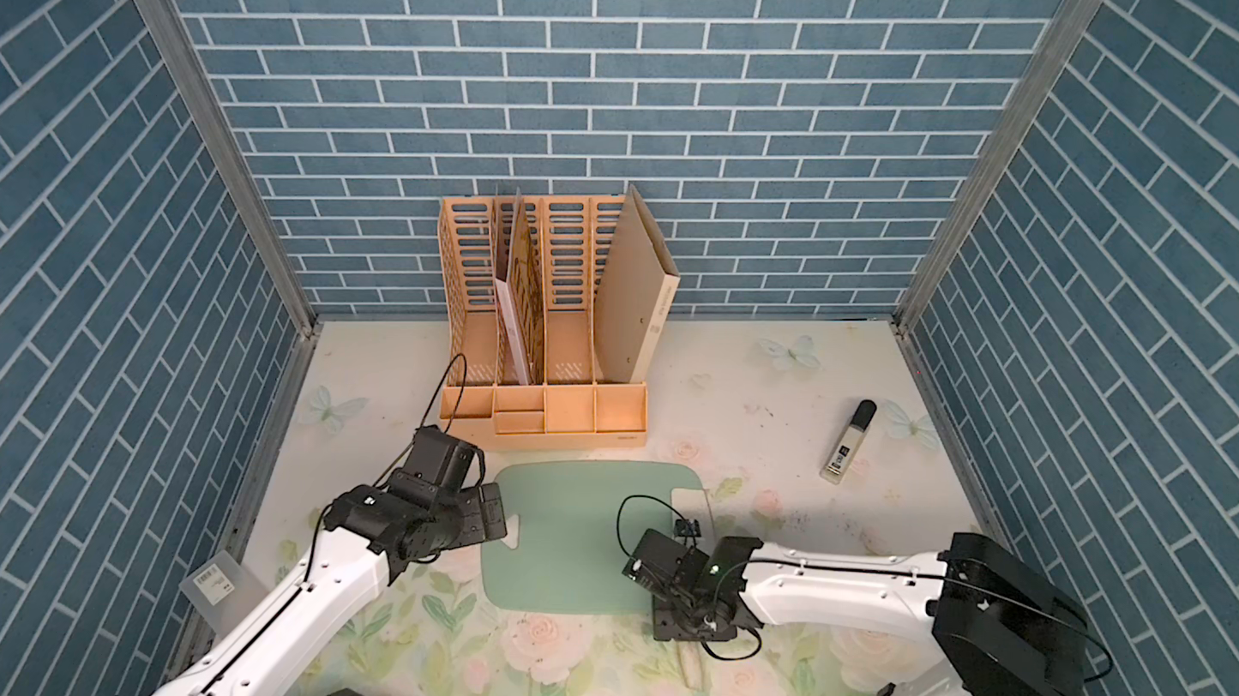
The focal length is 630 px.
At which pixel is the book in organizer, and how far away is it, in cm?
(518, 297), 91.1 cm
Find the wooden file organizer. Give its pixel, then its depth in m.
(521, 320), 0.952 m
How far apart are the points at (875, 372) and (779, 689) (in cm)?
60.7
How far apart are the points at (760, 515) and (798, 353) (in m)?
0.365
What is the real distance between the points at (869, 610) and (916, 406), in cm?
71.5
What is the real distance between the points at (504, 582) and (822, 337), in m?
0.760
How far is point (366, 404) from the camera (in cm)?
109.9
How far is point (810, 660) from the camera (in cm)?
83.7
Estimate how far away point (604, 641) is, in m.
0.851
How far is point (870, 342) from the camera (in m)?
1.220
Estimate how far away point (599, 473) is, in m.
1.023
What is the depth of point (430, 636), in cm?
85.3
